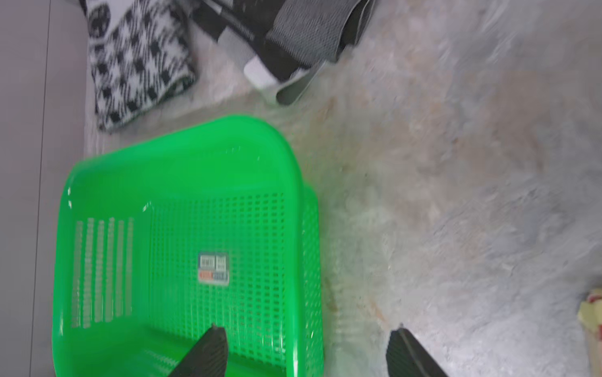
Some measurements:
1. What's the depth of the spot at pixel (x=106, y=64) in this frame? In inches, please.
Approx. 18.2 in.
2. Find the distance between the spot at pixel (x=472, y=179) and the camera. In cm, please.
Approx. 20.2 cm.
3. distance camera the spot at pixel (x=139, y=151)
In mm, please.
Approx. 277 mm.
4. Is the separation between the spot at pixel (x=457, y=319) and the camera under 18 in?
Yes.
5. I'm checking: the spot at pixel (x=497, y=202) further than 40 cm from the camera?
No.
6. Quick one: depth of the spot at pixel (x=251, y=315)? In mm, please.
Approx. 306 mm.
